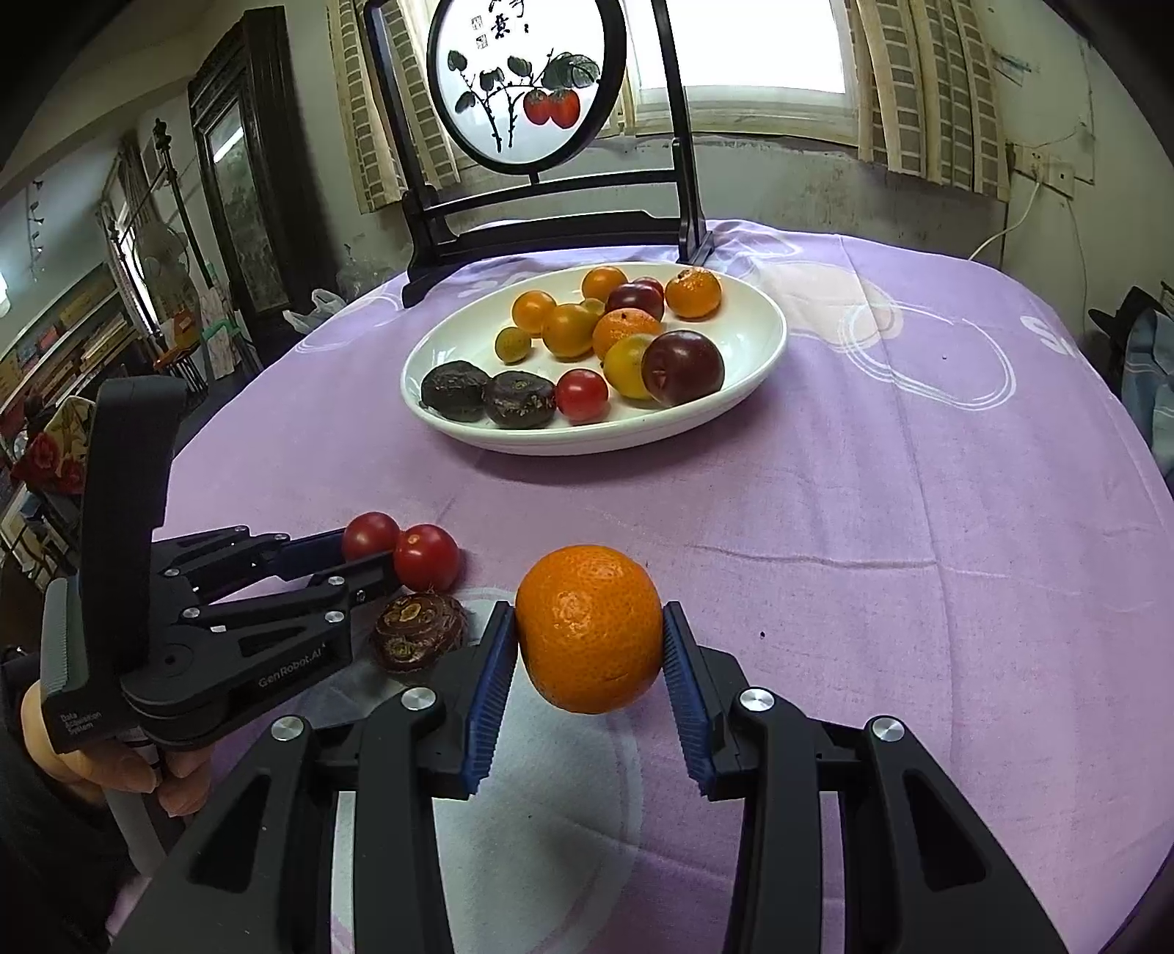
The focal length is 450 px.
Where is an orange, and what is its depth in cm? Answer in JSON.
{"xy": [588, 604], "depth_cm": 10.6}
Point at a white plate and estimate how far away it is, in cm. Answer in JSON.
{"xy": [748, 326], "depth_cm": 28.7}
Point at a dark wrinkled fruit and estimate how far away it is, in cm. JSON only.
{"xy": [450, 389], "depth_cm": 24.7}
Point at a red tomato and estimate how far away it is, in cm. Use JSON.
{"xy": [425, 555], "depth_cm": 17.7}
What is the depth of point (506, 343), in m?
0.30
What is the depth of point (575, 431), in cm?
19.5
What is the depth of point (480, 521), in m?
0.22
